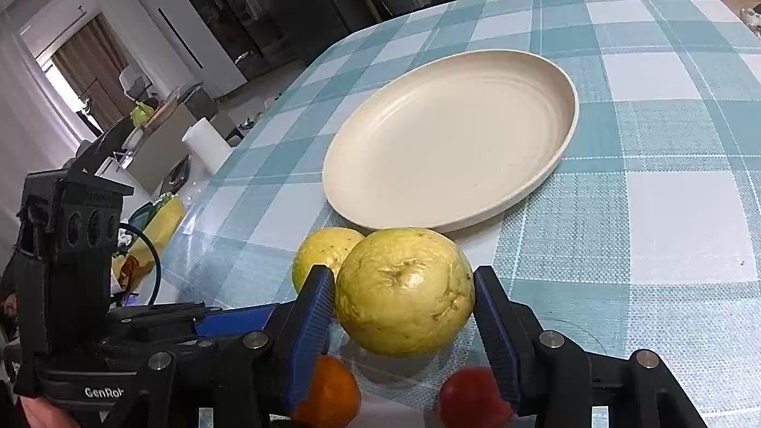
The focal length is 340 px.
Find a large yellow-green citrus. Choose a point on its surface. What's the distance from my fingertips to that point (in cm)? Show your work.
Where the fingertips would meet: at (404, 286), depth ≈ 12.9 cm
Large yellow-green citrus: at (406, 287), depth ≈ 9.8 cm
Forward = object depth − fingertip depth = 9.8 − 12.9 = -3.1 cm
Right of the fingertips ≈ 0.0 cm
Down from the fingertips ≈ -0.8 cm
Straight-line distance = √(forward² + right² + down²) = √((-3.1)² + 0.0² + (-0.8)²) = 3.2 cm
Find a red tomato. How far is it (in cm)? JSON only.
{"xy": [473, 409], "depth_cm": 10.4}
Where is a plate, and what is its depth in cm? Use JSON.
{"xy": [467, 133], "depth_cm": 24.8}
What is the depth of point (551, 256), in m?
0.158
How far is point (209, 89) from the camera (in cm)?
297.1
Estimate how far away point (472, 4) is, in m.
0.465
